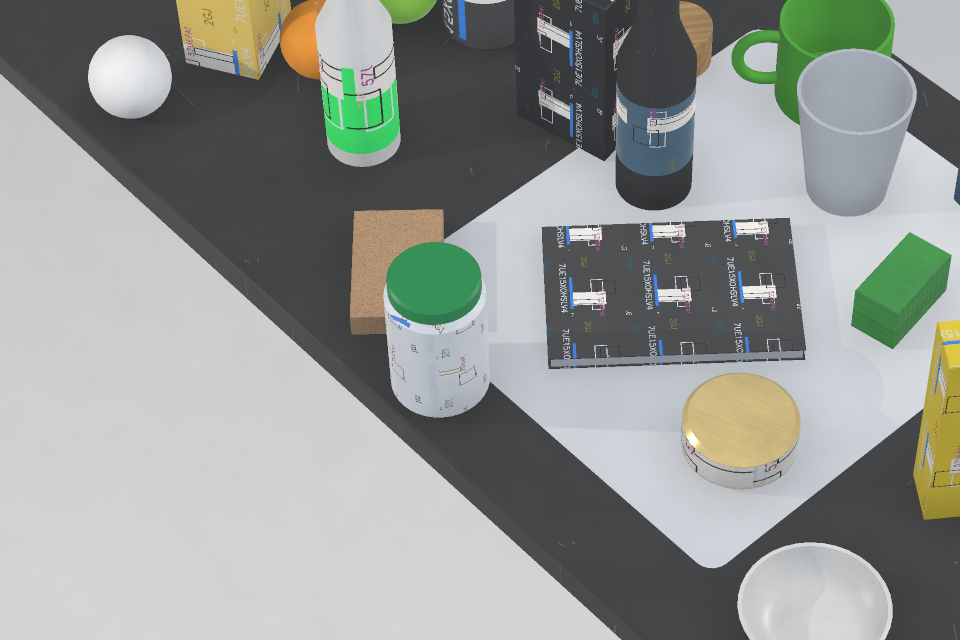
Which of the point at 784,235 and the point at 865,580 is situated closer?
the point at 865,580

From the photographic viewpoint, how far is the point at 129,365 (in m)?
3.024

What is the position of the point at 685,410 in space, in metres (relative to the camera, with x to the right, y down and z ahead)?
(0.148, 0.065, 1.963)

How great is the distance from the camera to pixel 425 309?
1.913 metres

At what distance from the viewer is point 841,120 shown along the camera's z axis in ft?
6.981

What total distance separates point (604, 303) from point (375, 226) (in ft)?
0.619

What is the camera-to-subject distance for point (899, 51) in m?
3.294

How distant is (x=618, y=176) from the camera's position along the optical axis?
2127 mm

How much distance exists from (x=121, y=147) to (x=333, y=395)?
0.840 m

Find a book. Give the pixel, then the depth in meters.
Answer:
(671, 293), 2.060 meters

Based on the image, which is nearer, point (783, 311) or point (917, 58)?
point (783, 311)

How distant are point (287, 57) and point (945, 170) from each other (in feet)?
1.747

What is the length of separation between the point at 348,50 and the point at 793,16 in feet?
1.207

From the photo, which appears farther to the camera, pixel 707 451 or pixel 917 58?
pixel 917 58

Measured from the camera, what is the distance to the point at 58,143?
3240mm

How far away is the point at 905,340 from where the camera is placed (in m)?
2.040

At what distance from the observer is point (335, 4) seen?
2.055 meters

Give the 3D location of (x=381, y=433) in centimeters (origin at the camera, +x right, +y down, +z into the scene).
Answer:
(-10.7, 12.3, 295.4)

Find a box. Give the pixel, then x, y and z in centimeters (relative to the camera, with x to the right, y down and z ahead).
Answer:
(901, 290), at (31.1, -2.2, 201.5)
